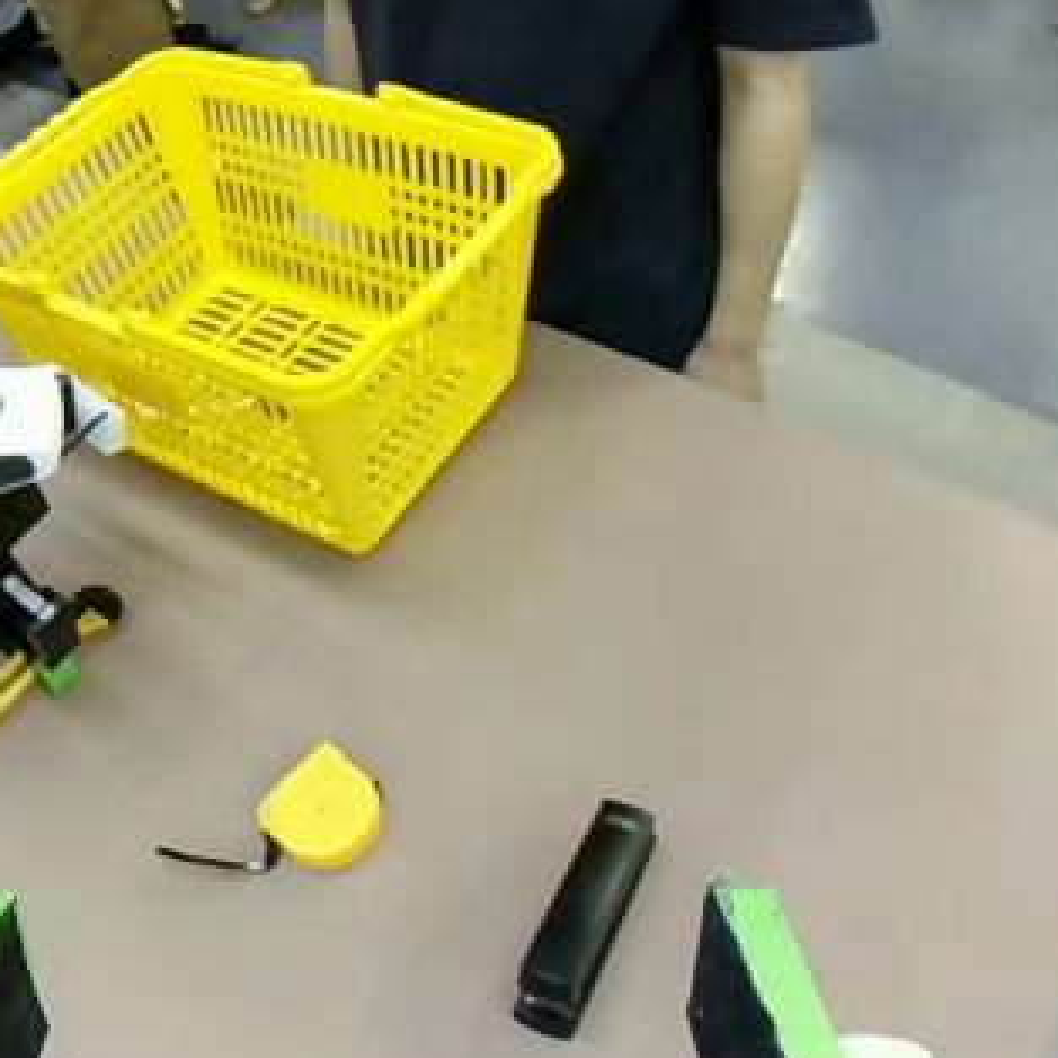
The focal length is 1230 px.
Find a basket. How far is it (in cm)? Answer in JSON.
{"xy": [272, 258], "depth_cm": 92.4}
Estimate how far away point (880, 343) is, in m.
2.097
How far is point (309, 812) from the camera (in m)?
0.637
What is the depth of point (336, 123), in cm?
79.3
